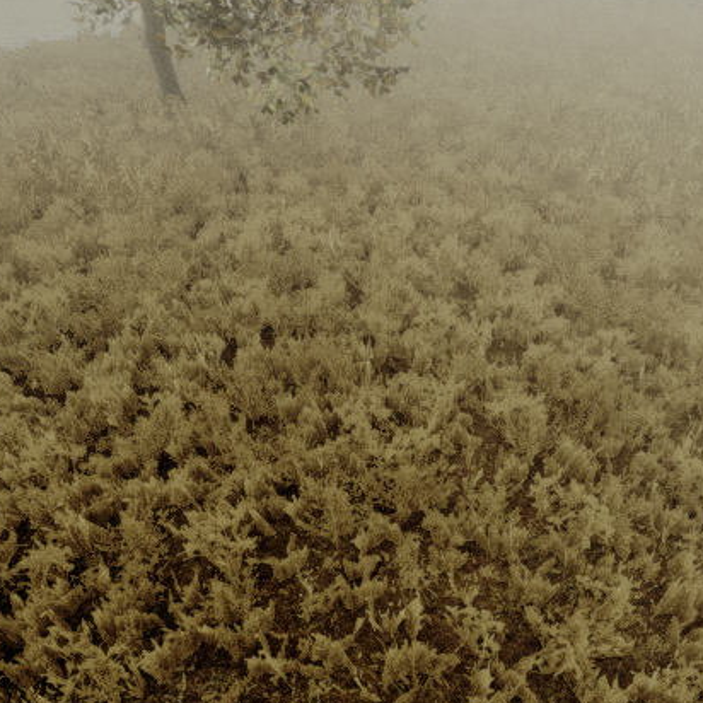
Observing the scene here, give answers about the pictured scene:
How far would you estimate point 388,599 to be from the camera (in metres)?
3.96

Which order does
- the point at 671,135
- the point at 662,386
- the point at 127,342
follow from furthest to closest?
the point at 671,135 > the point at 127,342 > the point at 662,386

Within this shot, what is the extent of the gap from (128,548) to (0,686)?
1101mm

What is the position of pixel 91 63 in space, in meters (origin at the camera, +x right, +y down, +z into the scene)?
(-6.41, -7.05, 14.70)

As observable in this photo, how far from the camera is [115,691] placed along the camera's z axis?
3.29 meters

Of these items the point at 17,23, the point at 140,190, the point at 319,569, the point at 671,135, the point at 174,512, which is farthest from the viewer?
the point at 17,23

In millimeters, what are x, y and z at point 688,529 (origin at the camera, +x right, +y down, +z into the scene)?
(2745, 1458, 4174)

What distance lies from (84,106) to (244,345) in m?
7.65

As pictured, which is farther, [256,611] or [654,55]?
[654,55]

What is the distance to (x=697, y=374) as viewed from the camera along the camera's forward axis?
509cm

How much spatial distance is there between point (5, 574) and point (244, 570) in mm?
1689

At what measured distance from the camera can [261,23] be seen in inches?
309

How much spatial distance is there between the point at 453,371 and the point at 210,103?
966cm

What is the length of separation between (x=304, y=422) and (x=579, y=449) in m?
2.51

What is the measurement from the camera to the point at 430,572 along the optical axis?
13.2ft

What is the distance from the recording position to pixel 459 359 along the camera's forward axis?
16.9ft

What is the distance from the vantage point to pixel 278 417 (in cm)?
533

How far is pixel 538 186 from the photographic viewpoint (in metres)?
8.73

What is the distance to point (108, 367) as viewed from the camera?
5.85 metres

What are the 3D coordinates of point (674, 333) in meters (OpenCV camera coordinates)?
(3.51, -0.18, 5.76)

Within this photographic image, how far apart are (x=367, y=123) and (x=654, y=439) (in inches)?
367

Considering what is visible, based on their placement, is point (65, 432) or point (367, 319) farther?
point (367, 319)

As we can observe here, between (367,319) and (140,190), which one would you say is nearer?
(367,319)
